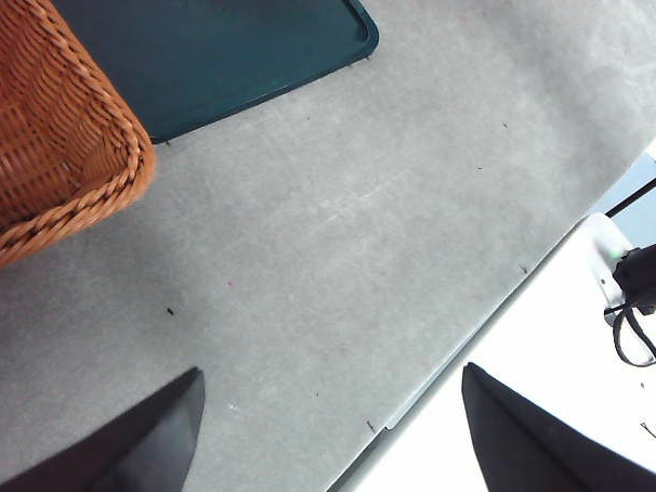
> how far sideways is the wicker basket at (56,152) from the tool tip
left 0.174 metres
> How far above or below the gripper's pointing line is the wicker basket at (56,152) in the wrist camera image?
up 0.027 metres
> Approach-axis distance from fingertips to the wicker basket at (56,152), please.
0.206 metres
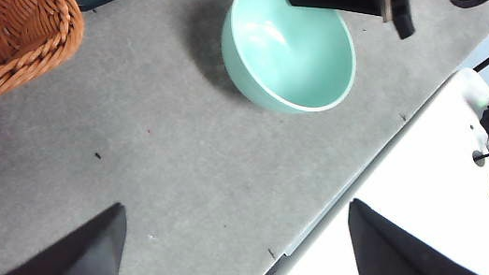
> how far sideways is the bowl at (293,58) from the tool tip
right 0.051 metres
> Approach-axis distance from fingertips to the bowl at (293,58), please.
0.290 metres
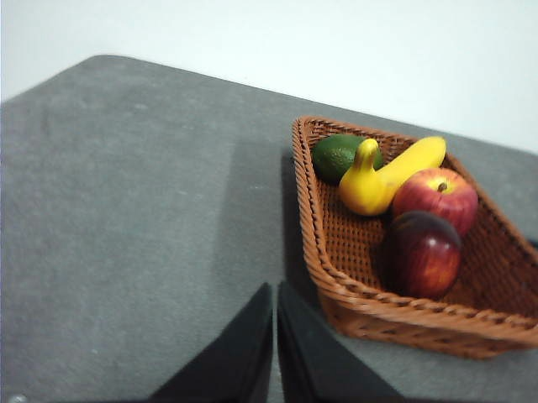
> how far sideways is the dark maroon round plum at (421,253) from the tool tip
right 0.102 metres
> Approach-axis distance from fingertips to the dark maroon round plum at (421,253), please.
0.136 metres
